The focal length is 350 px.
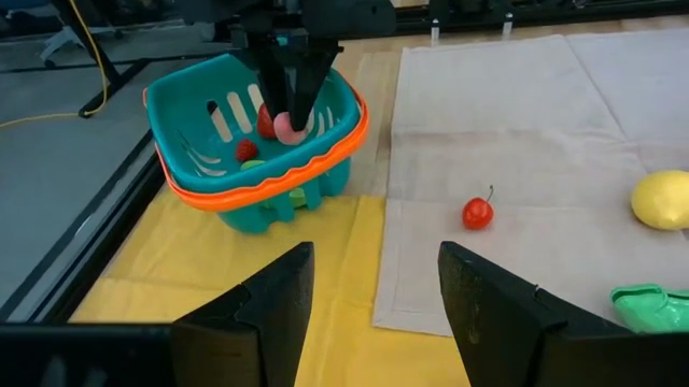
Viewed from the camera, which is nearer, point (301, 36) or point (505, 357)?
point (505, 357)

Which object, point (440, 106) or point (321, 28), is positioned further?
point (440, 106)

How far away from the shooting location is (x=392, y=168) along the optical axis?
0.354 meters

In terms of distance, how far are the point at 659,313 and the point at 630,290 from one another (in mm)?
17

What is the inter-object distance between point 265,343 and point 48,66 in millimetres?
3909

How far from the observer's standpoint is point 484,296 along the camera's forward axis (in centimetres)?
7.5

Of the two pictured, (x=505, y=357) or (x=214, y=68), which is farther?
(x=214, y=68)

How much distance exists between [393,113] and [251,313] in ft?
1.255

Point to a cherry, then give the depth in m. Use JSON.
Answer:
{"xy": [478, 212], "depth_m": 0.280}

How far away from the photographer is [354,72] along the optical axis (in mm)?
503

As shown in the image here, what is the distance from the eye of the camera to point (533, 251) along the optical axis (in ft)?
0.878

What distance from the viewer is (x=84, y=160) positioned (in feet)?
6.148

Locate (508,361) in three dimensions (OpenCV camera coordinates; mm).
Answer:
(31, 32, 67)

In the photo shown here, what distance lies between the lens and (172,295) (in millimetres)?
288

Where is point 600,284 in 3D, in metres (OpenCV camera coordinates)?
(0.178, 0.061, 0.243)

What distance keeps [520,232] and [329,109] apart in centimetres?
20.3

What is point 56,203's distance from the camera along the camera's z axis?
1.659 meters

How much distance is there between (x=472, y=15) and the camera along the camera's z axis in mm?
534

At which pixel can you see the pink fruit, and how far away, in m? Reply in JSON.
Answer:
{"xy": [286, 126], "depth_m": 0.316}
